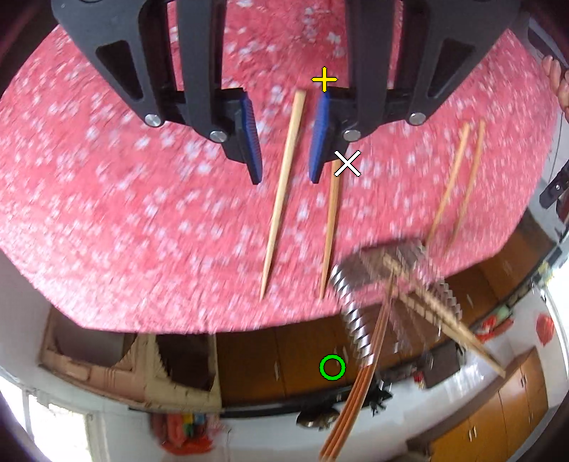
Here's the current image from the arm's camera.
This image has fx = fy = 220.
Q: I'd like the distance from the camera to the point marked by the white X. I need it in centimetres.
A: 18cm
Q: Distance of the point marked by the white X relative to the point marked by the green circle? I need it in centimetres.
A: 132cm
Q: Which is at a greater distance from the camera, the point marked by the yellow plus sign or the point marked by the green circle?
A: The point marked by the green circle
